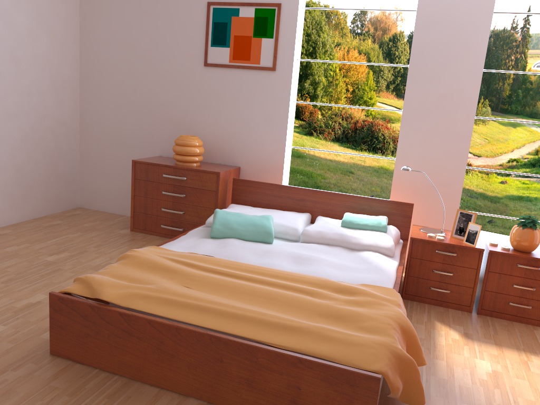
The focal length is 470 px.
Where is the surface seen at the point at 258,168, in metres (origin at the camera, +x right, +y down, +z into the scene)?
(-0.10, -0.29, 4.00)

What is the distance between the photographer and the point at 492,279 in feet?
9.44

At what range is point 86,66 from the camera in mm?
4380

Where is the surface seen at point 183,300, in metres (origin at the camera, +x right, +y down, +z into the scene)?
(-0.37, 0.42, 1.99)

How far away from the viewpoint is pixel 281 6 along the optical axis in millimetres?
3699

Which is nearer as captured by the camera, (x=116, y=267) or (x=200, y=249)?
(x=116, y=267)

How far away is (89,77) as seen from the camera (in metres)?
4.39

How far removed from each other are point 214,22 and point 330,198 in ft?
5.77

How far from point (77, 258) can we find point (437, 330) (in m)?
2.42

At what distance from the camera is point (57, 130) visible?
14.0 ft

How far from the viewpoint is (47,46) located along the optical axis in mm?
4017

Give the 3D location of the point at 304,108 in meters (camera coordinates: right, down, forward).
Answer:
(0.42, -1.16, 5.79)

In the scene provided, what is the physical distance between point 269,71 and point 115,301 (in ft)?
8.09

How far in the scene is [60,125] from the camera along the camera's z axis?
429 centimetres

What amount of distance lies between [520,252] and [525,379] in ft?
2.82

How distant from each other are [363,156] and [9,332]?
441cm

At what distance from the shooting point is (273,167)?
3950 millimetres

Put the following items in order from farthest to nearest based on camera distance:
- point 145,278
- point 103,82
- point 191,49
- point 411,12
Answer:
point 411,12, point 103,82, point 191,49, point 145,278

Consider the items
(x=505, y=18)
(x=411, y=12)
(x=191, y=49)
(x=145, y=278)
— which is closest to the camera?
(x=145, y=278)

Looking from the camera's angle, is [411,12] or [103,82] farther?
[411,12]

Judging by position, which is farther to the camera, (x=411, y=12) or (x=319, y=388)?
(x=411, y=12)

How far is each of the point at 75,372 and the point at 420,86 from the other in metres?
2.91

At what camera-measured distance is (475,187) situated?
5317 mm
